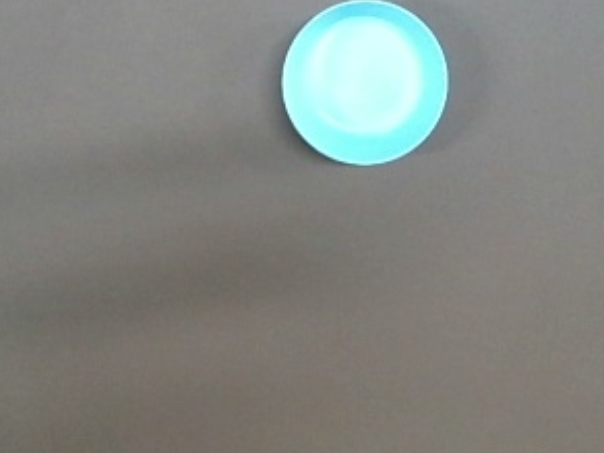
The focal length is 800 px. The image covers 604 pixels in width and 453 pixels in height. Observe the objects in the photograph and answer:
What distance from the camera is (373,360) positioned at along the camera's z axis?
0.685m

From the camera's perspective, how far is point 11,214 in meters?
0.664

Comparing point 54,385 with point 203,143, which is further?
point 54,385

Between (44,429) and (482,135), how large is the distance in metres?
0.455

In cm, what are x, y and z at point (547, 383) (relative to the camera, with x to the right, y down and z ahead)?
(20.8, 13.3, 68.2)

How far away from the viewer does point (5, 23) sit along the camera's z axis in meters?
0.620

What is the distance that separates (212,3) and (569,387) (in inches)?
17.12

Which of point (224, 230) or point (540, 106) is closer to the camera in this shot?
point (540, 106)

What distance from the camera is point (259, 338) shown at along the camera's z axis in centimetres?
68.4

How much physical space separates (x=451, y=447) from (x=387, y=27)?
0.365m

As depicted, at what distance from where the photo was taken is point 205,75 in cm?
62.4

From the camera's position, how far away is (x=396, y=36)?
59.8 centimetres

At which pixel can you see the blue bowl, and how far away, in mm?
(365, 81), 611 mm

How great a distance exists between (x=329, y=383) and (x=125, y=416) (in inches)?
7.15

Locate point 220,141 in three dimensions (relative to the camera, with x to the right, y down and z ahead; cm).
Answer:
(-6.5, -6.8, 63.8)

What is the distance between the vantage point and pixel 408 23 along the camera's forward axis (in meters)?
0.587

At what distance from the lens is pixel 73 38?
0.621 m
